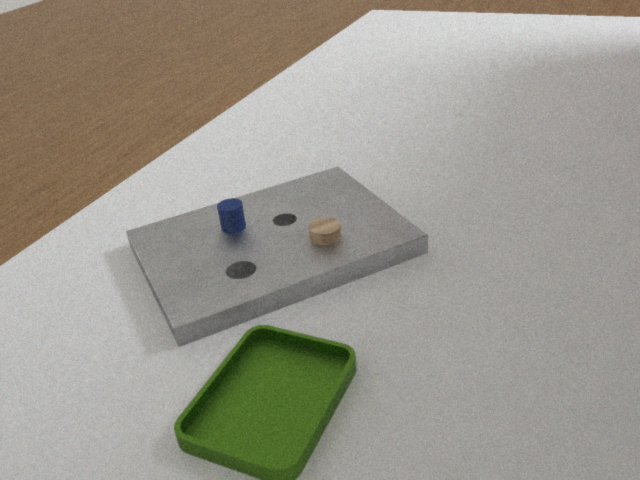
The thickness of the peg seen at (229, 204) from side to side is 1.9cm.
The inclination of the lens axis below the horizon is 33°.
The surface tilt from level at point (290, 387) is 0°.
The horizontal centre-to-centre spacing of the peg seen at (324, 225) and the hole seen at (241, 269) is 6.9cm.
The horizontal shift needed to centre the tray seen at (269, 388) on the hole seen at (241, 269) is 11.2cm.
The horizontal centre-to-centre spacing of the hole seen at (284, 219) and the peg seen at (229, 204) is 4.0cm.
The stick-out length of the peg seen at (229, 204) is 2.0cm.
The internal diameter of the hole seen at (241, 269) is 2.2cm.
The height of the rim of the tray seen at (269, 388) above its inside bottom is 0.8cm.
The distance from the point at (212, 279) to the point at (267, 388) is 10.3cm.
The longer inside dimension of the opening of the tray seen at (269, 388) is 8.8cm.
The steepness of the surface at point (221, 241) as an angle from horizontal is 0°.
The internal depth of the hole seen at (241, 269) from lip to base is 0.9cm.
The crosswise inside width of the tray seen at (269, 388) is 6.6cm.
